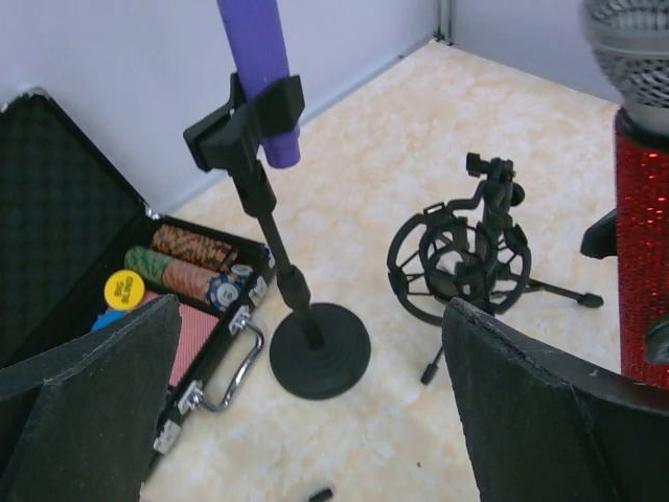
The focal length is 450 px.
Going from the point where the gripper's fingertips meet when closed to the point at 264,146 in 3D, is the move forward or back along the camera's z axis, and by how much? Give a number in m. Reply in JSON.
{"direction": "forward", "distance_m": 0.157}

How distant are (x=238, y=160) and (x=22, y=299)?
416mm

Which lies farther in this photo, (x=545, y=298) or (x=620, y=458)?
(x=545, y=298)

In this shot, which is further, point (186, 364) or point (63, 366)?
point (186, 364)

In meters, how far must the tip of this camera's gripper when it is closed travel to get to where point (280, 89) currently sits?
0.173

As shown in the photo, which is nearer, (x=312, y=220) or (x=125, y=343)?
(x=125, y=343)

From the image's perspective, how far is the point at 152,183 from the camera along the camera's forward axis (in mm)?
667

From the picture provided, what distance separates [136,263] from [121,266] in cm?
3.1

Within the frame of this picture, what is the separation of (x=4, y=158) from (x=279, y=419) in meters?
0.415

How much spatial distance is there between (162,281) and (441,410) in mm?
350

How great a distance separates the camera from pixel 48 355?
0.091 meters

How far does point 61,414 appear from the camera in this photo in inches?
3.02

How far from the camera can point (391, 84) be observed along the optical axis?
0.777 m

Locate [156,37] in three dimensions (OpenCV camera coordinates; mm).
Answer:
(-229, -275, 563)

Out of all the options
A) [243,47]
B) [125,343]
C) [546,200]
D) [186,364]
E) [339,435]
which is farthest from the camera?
[546,200]

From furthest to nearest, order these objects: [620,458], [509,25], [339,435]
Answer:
1. [509,25]
2. [339,435]
3. [620,458]

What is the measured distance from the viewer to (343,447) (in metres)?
0.429

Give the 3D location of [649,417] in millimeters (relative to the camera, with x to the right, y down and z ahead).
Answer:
(41, 22, 61)

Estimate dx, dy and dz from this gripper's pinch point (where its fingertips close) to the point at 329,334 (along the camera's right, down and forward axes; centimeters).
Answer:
(0.4, 7.0, 33.7)

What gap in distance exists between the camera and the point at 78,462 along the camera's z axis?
3.27 inches

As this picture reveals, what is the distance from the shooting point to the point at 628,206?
0.427ft

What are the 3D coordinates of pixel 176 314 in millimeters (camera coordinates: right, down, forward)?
(-52, 21, 145)

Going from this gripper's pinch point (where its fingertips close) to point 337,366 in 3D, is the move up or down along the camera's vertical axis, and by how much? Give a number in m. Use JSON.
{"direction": "down", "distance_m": 0.099}

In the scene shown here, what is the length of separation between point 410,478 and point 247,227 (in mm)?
376

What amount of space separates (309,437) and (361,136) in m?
0.453

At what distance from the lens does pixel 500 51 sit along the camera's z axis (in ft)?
2.722

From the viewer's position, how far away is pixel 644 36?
93 millimetres
